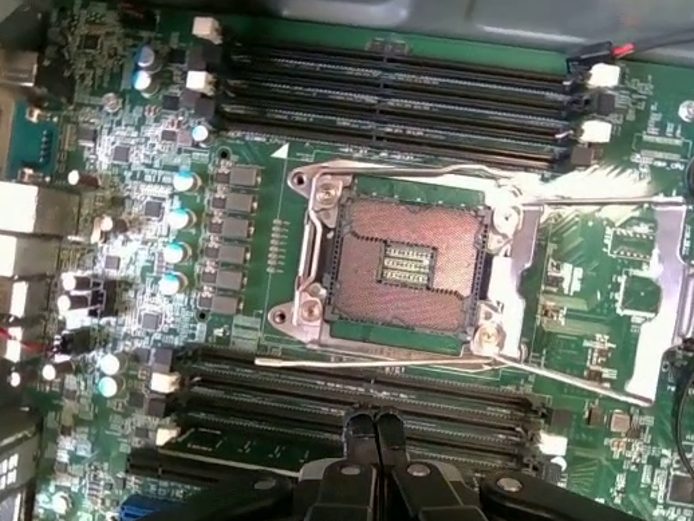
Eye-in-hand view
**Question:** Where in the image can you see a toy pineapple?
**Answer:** no toy pineapple in view

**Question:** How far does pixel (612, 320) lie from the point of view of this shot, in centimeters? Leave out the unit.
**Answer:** 20.7

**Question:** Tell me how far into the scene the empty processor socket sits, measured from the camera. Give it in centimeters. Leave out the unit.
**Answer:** 21.1

